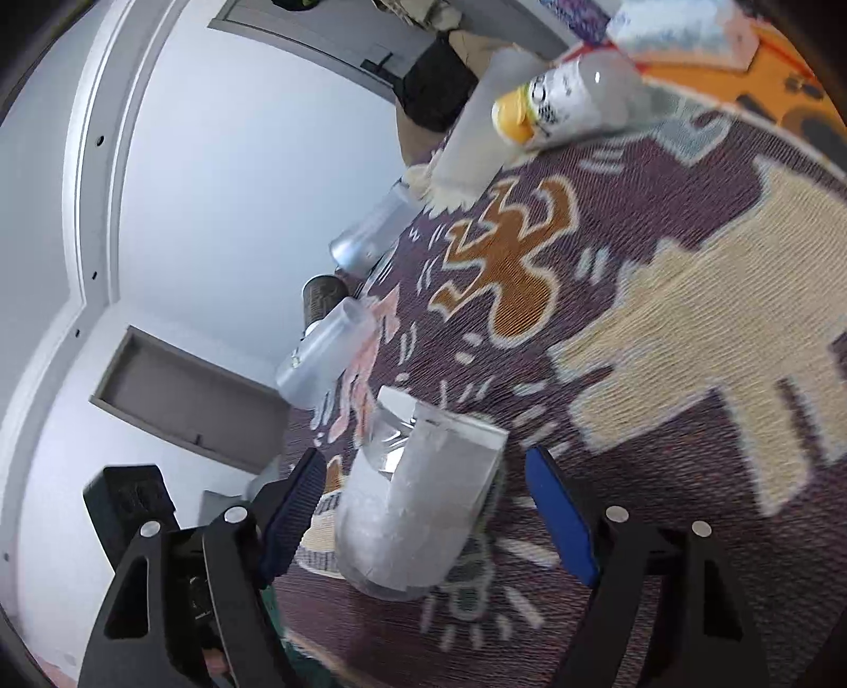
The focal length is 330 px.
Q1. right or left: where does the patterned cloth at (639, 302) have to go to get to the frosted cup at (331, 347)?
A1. left

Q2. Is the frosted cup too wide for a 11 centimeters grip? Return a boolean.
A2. false

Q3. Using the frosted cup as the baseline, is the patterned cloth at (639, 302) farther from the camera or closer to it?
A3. closer

